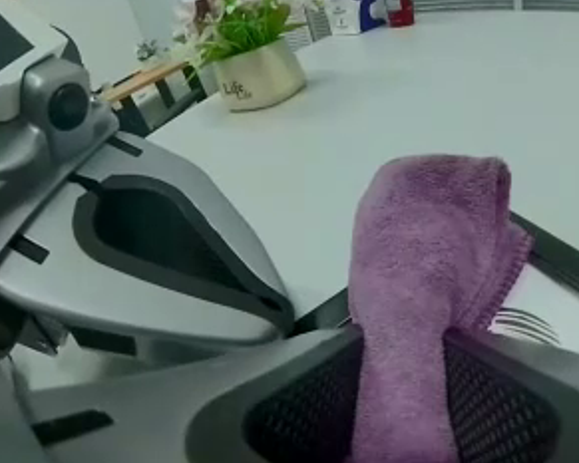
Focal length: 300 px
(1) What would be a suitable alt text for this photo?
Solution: A robot gripper holds a folded purple cloth over a white table with a potted plant in the background.
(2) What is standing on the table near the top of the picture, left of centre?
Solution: A potted plant with flowers
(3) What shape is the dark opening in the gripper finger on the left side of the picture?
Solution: It is roughly a teardrop, rounded at one end and narrowing to a point at the other.
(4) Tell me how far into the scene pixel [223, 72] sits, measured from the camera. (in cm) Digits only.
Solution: 40.4
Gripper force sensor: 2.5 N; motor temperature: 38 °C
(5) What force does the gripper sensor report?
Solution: 2.5 N
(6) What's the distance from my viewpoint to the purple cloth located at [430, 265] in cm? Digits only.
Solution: 10.2
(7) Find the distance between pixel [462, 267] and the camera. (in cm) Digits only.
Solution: 10.1
